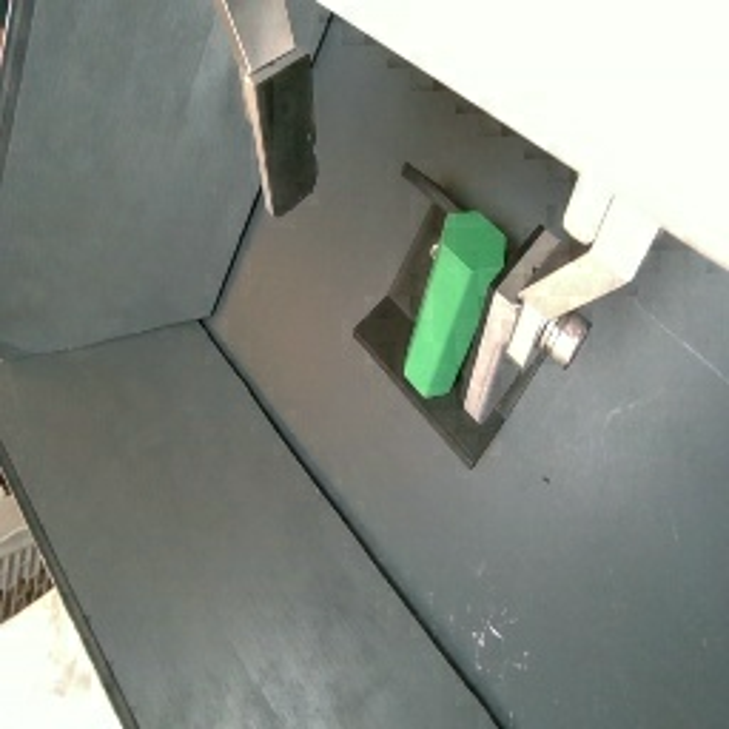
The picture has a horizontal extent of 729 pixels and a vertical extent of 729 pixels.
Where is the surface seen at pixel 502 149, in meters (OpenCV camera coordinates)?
(0.106, -0.117, 0.321)

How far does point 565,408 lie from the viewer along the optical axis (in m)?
0.31

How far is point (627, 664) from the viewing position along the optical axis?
0.30 m

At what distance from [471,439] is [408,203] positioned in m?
0.15

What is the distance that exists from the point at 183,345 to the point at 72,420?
11.7 cm

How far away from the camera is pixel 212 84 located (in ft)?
1.25

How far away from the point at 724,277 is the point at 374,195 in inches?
9.52

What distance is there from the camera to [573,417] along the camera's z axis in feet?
1.02

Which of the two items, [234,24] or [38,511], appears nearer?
[234,24]

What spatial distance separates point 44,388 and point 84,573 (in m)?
0.16

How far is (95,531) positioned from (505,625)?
355 millimetres

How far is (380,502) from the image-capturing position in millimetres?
391

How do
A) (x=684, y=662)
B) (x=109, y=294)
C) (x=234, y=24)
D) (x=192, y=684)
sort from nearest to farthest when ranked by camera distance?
(x=234, y=24) → (x=684, y=662) → (x=192, y=684) → (x=109, y=294)

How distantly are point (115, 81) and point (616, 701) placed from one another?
0.53 metres

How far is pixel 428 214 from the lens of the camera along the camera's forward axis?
344 millimetres

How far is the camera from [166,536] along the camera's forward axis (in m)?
0.39

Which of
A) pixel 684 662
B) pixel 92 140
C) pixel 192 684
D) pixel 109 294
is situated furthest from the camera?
pixel 109 294

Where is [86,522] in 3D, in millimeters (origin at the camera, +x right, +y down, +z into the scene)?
(-243, 107, 396)

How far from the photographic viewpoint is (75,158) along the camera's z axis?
1.290 ft

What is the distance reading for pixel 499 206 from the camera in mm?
324

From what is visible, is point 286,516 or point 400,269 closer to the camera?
point 400,269

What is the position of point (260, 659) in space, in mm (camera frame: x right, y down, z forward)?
(-78, 179, 357)

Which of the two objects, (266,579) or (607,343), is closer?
(607,343)
